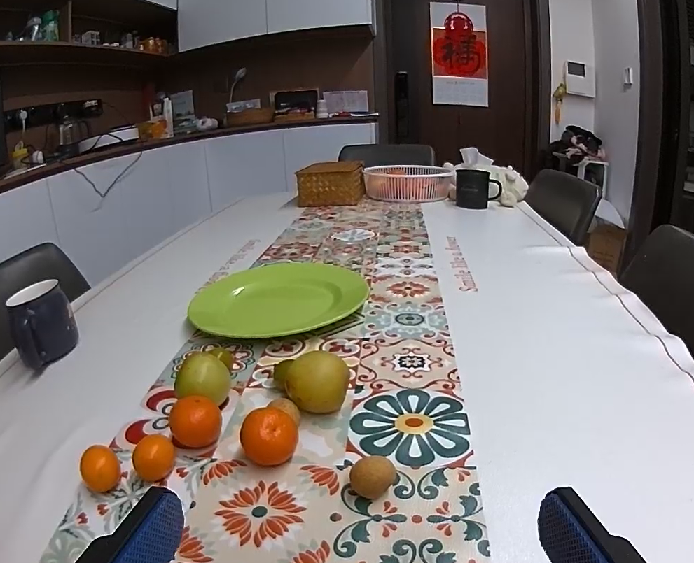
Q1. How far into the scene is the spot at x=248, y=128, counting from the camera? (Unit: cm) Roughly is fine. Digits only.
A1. 212

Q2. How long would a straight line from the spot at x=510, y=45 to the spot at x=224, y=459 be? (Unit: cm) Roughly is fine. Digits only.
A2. 268

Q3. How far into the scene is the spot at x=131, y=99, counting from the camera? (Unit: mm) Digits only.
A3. 2055

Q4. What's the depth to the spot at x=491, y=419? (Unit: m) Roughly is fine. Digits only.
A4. 0.31

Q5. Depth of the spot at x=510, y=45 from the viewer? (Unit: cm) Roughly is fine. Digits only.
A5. 218

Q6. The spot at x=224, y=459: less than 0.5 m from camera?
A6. Yes.

